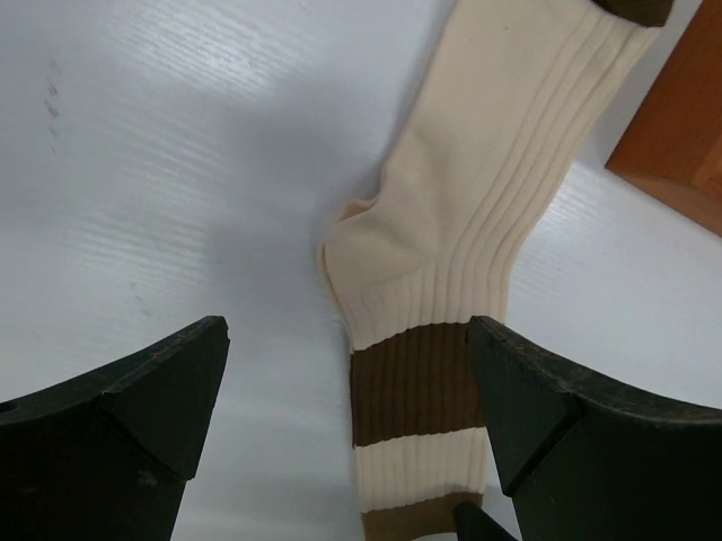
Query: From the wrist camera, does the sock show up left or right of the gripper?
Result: right
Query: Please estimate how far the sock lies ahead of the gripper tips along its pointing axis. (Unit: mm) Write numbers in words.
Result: one hundred two millimetres
